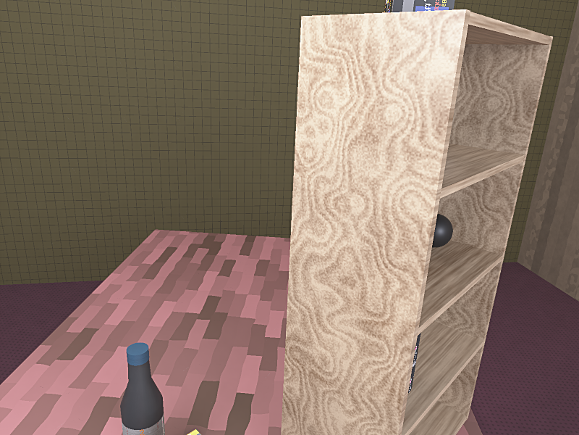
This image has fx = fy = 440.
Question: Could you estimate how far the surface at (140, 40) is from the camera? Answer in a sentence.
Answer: The surface at (140, 40) appears at a camera distance of 243.5 cm.

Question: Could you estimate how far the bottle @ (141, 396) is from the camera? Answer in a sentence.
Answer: The bottle @ (141, 396) appears at a camera distance of 62.5 cm.

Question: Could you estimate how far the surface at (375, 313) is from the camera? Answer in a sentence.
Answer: The surface at (375, 313) appears at a camera distance of 52.7 cm.

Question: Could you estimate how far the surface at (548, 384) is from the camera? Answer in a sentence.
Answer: The surface at (548, 384) appears at a camera distance of 208.5 cm.

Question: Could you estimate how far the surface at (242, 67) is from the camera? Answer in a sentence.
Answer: The surface at (242, 67) appears at a camera distance of 258.0 cm.

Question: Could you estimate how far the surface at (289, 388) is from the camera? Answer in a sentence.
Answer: The surface at (289, 388) appears at a camera distance of 66.8 cm.

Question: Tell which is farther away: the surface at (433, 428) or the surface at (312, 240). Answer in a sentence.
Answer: As for the surface at (433, 428) and the surface at (312, 240), the farther away is the surface at (433, 428).

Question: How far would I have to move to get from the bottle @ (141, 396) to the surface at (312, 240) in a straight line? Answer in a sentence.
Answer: Between the bottle @ (141, 396) and the surface at (312, 240), the distance is 33.3 cm.

